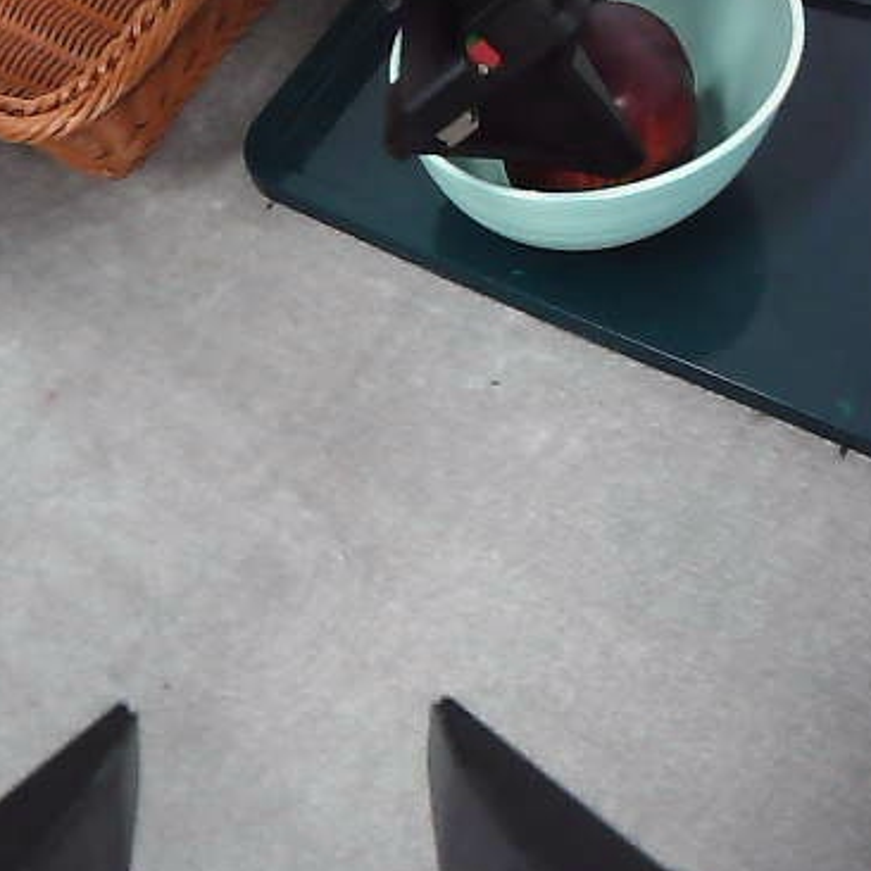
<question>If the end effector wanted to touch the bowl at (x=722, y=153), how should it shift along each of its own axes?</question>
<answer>Right: 4.8 inches; up: 1.9 inches; forward: 8.0 inches</answer>
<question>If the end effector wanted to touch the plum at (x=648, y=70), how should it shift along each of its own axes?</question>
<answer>Right: 4.2 inches; up: 2.7 inches; forward: 9.1 inches</answer>
